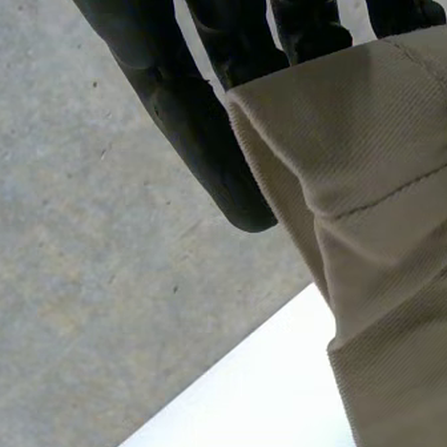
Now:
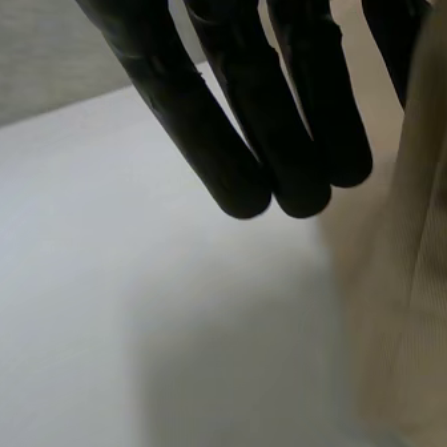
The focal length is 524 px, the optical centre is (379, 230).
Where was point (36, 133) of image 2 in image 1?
[255, 360]
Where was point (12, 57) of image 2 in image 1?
[218, 301]
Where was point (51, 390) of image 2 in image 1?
out of view
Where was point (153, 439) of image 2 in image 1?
out of view
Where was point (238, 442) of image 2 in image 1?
out of view
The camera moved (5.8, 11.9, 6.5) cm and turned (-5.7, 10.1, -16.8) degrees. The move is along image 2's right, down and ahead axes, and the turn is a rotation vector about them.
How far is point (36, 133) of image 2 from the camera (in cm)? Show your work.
In image 1: (255, 360)
Lens distortion: small
Without the rotation = (255, 360) rotated by (5.7, -10.1, 16.8) degrees = (129, 256)
Parallax in y = 256 - 133 = 123 px
Pixels from centre = 256 - 230 = 26 px
Depth = (focal length · move down - pixels from centre · move ahead) / parallax = (524 · 11.9 - 26 · 6.5) / 123 = (6235.6 - 169) / 123 = 6066.6 / 123 = 49.3 cm
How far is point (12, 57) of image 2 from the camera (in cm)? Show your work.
In image 1: (218, 301)
Lens distortion: small
Without the rotation = (218, 301) rotated by (5.7, -10.1, 16.8) degrees = (105, 185)
Parallax in y = 185 - 57 = 128 px
Pixels from centre = 185 - 230 = -45 px
Depth = (focal length · move down - pixels from centre · move ahead) / parallax = (524 · 11.9 - (-45) · 6.5) / 128 = (6235.6 - (-292.5)) / 128 = 6528.1 / 128 = 51.0 cm
